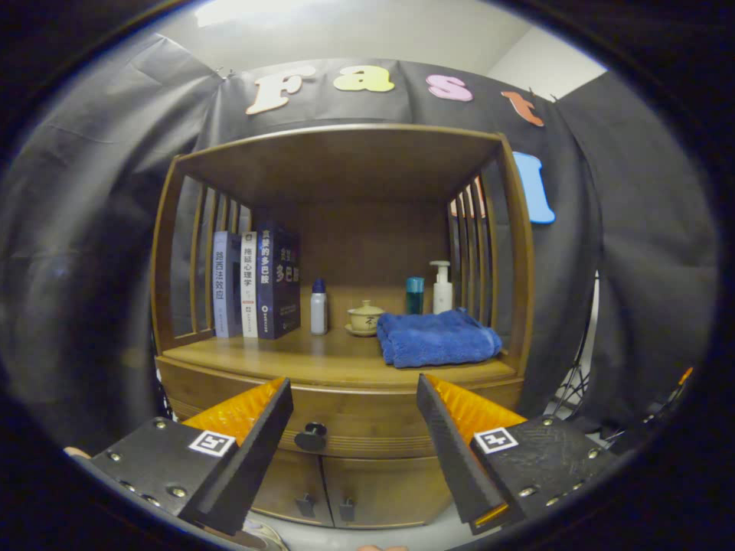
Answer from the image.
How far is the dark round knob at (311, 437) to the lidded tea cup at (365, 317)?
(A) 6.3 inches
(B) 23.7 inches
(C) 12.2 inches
(C) 12.2 inches

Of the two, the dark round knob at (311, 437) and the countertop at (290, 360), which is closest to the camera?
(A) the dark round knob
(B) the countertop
(A) the dark round knob

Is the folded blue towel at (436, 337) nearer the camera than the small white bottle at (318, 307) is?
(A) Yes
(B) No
(A) Yes

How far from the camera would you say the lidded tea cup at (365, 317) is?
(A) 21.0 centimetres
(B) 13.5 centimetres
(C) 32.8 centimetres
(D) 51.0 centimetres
(D) 51.0 centimetres

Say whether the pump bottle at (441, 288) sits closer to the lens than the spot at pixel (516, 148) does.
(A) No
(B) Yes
(B) Yes

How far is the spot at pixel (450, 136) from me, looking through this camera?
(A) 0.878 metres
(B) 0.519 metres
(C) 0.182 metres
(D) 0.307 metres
(D) 0.307 metres

